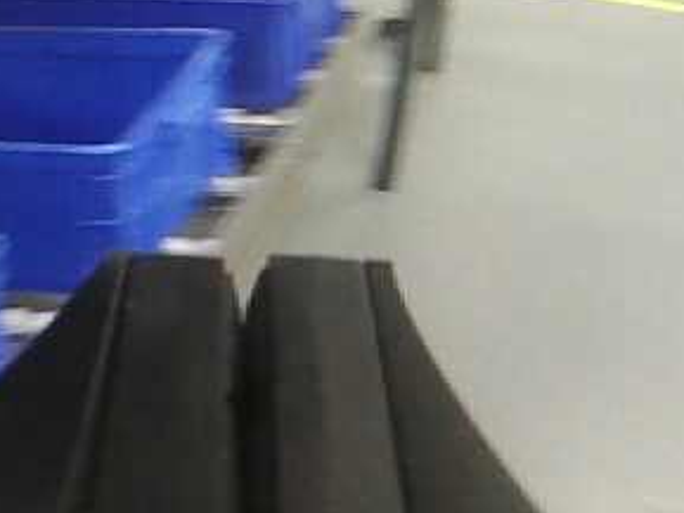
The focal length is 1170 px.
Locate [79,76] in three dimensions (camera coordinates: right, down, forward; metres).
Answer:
(-0.274, -0.185, 1.190)

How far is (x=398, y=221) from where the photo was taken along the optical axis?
225.7 cm

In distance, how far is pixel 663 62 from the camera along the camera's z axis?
303.0 cm

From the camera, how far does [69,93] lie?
1204mm

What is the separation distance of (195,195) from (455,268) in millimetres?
1058

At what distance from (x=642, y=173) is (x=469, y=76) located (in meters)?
0.529

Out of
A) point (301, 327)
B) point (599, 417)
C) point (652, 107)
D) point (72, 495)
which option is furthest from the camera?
point (652, 107)

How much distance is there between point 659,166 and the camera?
2.544 metres

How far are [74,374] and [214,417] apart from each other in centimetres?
1.3

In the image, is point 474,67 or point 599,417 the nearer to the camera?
point 599,417

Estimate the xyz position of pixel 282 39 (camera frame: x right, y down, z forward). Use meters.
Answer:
(-0.068, -0.253, 1.350)

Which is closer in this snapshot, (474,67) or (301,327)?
(301,327)

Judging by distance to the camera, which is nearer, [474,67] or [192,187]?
[192,187]

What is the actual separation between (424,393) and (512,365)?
1880 millimetres

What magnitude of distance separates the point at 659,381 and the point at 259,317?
6.271 feet

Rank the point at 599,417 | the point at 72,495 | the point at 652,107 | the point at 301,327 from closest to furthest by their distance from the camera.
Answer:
the point at 72,495 → the point at 301,327 → the point at 599,417 → the point at 652,107

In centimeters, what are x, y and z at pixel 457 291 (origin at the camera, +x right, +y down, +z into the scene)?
(19.9, 5.9, 209.9)

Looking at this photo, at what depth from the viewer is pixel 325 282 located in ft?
0.381

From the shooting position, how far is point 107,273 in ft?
0.381

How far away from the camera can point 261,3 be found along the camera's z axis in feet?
4.267

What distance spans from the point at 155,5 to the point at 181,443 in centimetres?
122.8

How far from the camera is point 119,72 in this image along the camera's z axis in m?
1.174

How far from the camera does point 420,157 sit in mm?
2473
